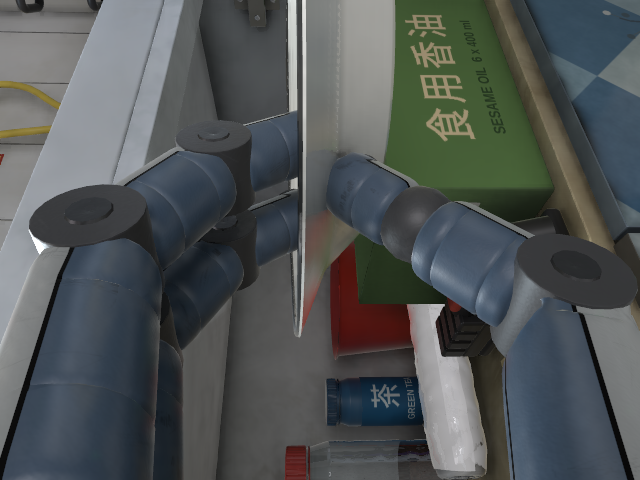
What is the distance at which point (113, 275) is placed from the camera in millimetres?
63

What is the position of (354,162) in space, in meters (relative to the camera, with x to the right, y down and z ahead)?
(0.008, -0.019, 0.114)

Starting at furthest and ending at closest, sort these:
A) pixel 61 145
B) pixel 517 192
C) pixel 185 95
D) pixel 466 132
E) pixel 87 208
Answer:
1. pixel 185 95
2. pixel 466 132
3. pixel 517 192
4. pixel 61 145
5. pixel 87 208

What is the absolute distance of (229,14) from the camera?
58.2cm

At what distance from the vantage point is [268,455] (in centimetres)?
73.2

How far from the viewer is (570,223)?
0.361m

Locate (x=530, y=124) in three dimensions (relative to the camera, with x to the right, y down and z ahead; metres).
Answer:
(0.192, -0.106, 0.422)

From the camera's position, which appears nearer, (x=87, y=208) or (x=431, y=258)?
(x=87, y=208)

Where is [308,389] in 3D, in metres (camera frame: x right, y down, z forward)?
(-0.020, 0.255, 0.789)

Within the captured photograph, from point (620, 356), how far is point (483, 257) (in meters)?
0.029

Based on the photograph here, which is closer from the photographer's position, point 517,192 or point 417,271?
point 417,271

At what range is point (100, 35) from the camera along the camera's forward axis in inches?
16.18

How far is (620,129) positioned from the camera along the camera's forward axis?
14.50 inches

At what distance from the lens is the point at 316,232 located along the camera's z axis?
0.116 m

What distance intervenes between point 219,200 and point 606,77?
43.3 cm

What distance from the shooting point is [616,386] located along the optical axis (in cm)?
6.1

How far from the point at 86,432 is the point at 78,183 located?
12.46 inches

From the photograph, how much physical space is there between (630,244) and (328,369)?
57.9 cm

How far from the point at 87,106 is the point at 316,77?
0.330m

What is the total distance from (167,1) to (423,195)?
44.0 centimetres

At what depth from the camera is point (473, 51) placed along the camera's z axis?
18.80 inches

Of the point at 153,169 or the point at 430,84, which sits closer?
the point at 153,169

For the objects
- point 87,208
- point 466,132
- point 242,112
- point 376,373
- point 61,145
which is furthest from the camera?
point 376,373
